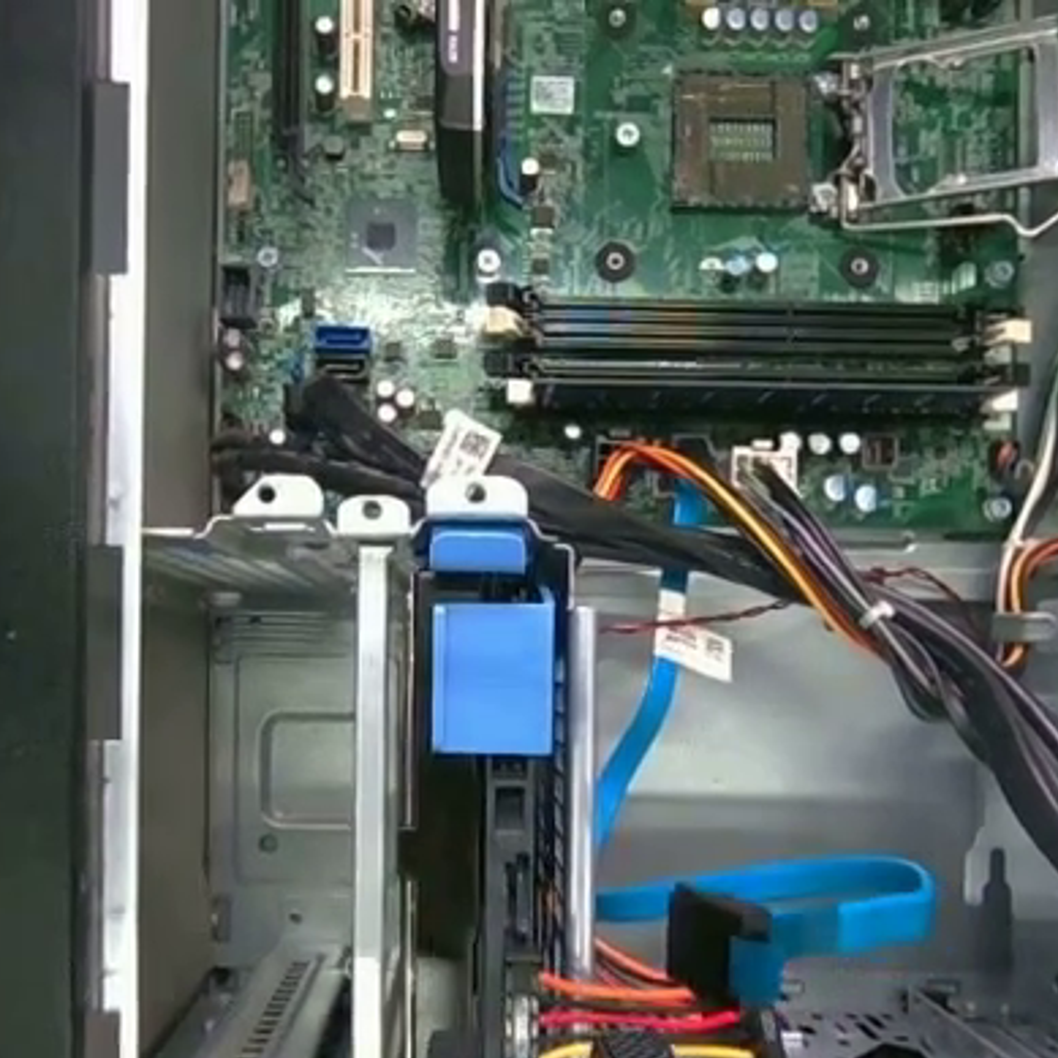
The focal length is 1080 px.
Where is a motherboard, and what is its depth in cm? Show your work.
Location: (529, 216)
Opposite edges: (224, 267), (1018, 267)
Span in the image = 1018 - 224 = 794 px
Physical span ~ 24.2 cm
Distance = focal length * physical span / span in the image = 1080 * 24.2 / 794 = 32.9 cm
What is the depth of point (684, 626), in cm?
28.6
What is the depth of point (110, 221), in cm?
17.6
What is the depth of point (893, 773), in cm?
35.0
